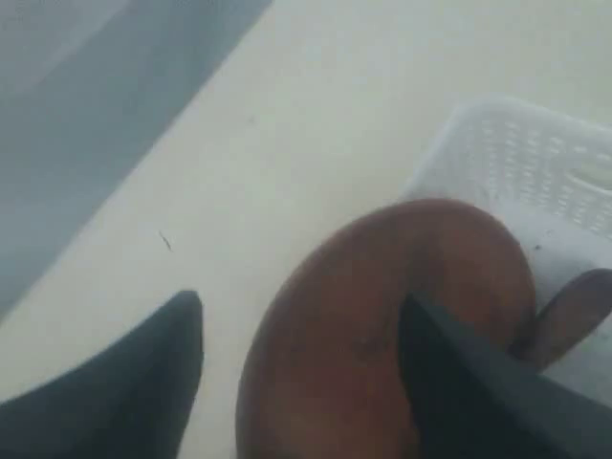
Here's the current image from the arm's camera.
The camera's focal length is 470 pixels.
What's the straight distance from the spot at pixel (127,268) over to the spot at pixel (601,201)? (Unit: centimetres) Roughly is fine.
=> 31 cm
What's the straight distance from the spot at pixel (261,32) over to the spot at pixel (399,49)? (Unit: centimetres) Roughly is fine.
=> 12 cm
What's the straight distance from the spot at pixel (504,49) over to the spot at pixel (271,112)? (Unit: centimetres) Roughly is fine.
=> 16 cm
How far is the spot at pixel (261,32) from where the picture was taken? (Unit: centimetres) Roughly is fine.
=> 39 cm from the camera.
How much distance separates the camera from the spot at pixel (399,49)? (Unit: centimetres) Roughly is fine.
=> The camera is 33 cm from the spot at pixel (399,49).
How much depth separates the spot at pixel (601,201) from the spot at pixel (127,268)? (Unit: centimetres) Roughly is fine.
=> I'd say 14 cm.
